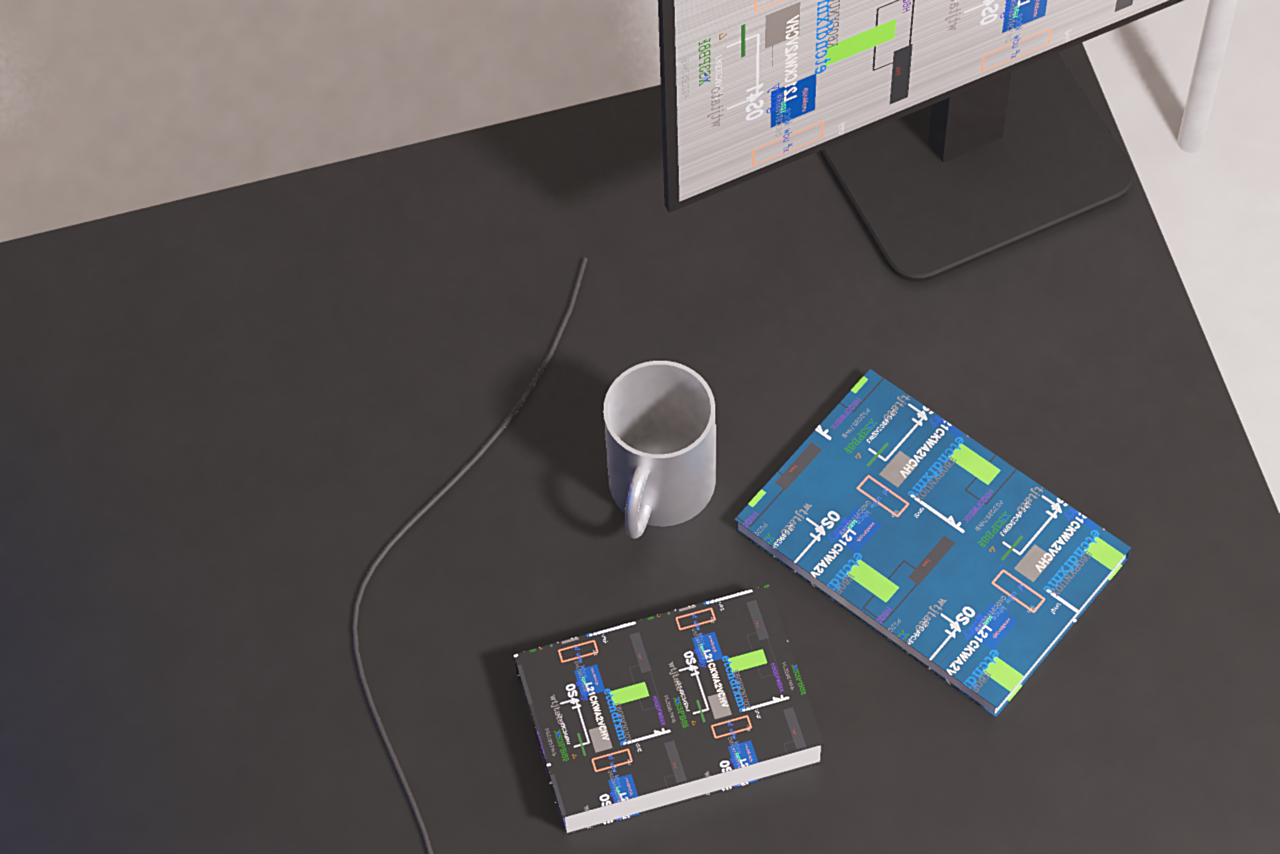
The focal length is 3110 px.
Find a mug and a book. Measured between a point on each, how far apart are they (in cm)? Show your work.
Mug: pixel (660, 426), depth: about 241.2 cm
Book: pixel (933, 541), depth: about 235.5 cm
Gap in the image plane: about 22.4 cm
Depth gap = 241.2 - 235.5 = 5.7 cm
Total distance = sqrt(gap in the image plane^2 + depth gap^2) = sqrt(22.4^2 + 5.7^2) = 23.1 cm
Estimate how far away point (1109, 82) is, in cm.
346.6
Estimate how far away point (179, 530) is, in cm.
239.5
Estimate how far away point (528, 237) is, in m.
2.515
